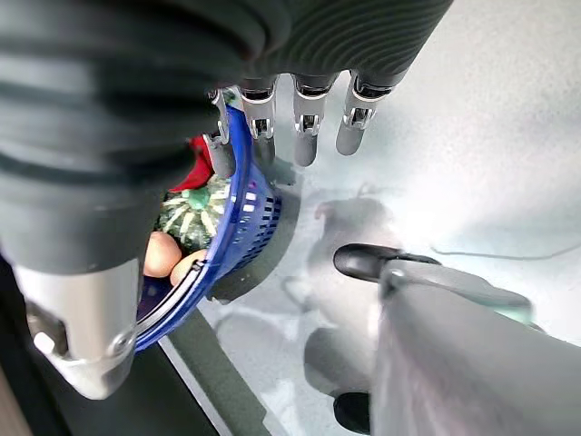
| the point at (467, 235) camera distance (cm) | 54.1 |
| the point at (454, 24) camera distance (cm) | 54.9 |
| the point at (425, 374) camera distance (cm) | 10.9 |
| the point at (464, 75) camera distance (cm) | 54.2 |
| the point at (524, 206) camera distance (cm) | 51.9 |
